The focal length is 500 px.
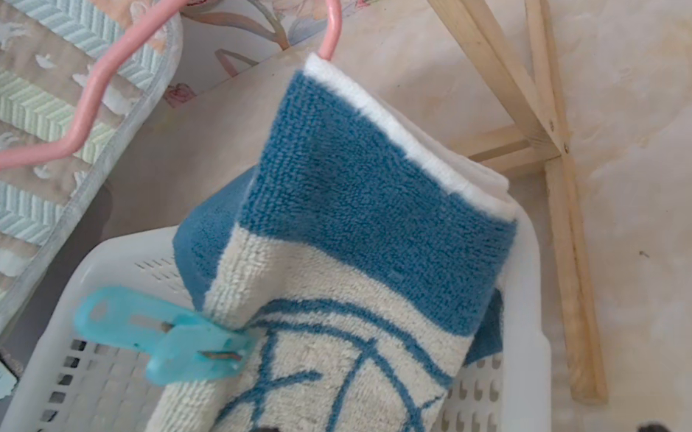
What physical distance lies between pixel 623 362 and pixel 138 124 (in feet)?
1.189

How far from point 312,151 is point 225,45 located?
0.449 meters

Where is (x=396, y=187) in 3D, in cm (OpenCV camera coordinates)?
(1.8, -0.9, 16.7)

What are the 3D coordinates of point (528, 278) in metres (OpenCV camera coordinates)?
(0.070, 0.022, 0.181)

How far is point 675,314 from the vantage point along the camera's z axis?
22.0 centimetres

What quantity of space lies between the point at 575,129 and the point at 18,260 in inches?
14.96

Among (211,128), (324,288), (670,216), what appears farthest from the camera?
(211,128)

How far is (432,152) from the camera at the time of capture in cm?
16.2

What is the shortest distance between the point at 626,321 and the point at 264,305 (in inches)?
7.11

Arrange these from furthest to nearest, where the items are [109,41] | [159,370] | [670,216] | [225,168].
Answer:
1. [225,168]
2. [109,41]
3. [670,216]
4. [159,370]

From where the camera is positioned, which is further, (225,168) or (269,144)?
(225,168)

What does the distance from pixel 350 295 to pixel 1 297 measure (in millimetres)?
305

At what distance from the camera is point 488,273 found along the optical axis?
178 millimetres

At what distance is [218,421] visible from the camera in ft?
0.610

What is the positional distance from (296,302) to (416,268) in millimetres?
43

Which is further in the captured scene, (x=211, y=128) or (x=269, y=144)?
(x=211, y=128)

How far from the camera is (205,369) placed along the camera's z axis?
16.9 centimetres

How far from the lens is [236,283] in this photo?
169mm

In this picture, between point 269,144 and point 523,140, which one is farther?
point 523,140

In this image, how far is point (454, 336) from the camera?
19.1 centimetres

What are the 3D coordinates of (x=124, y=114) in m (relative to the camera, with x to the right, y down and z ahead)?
(-0.155, -0.071, 0.401)

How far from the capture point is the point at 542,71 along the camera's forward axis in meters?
0.300

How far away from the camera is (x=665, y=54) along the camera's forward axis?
26.9 centimetres
